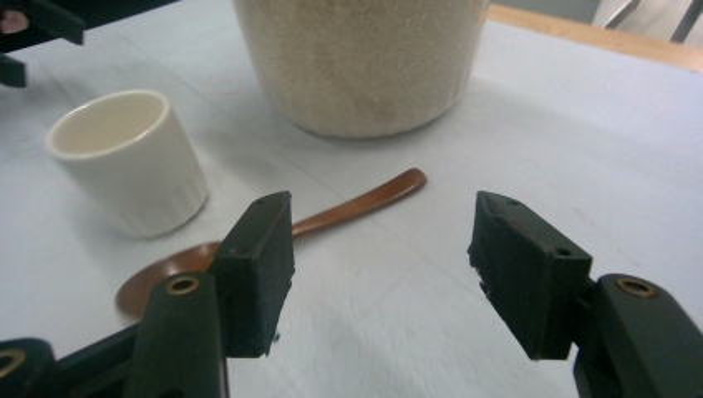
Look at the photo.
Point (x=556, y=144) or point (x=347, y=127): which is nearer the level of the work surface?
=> point (x=556, y=144)
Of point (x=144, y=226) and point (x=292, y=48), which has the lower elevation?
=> point (x=144, y=226)
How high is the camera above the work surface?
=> 6.7 in
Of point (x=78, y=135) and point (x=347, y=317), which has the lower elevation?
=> point (x=347, y=317)
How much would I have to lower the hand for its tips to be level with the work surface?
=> 3.3 in
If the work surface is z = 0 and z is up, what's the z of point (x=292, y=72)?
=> 2.5 in
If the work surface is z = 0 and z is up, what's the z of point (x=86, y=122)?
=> 2.4 in
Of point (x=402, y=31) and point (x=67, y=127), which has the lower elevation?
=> point (x=67, y=127)
